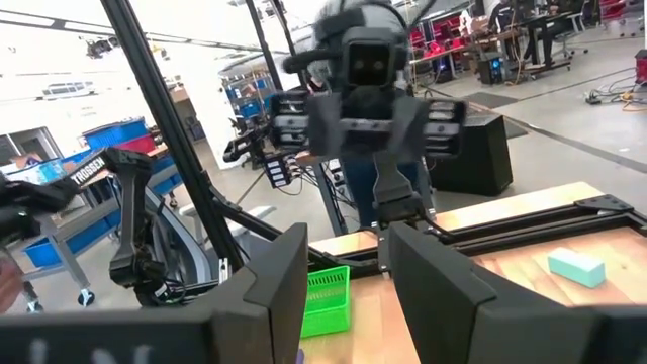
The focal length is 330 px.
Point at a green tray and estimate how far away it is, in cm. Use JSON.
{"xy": [327, 316], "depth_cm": 52.3}
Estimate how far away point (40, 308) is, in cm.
288.0
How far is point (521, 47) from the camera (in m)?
5.321
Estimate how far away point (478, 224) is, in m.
0.653
